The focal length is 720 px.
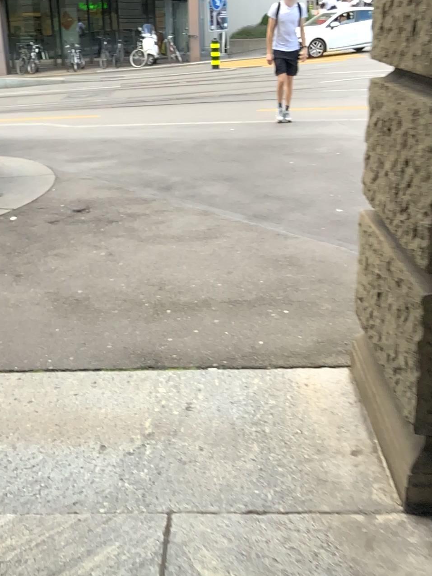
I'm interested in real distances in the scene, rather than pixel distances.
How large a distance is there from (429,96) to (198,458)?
1.42 m

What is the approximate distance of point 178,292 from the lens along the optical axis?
4.19 meters

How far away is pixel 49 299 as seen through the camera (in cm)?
413

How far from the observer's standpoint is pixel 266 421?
2816mm

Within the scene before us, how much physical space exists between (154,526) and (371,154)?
1452mm

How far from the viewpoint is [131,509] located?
89.9 inches

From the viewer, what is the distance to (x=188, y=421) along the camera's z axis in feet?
9.33

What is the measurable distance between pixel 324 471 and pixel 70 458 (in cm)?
90

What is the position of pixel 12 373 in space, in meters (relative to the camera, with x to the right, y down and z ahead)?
(-0.93, 0.39, 3.29)

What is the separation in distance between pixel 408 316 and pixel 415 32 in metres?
0.78

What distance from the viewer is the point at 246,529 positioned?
2179 mm

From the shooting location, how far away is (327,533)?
85.1 inches

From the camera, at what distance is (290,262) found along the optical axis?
466 centimetres

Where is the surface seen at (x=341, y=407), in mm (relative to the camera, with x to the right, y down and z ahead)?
(498, 478, 2897)

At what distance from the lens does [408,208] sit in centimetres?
204

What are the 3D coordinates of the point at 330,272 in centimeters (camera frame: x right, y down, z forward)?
(71, -9, 448)
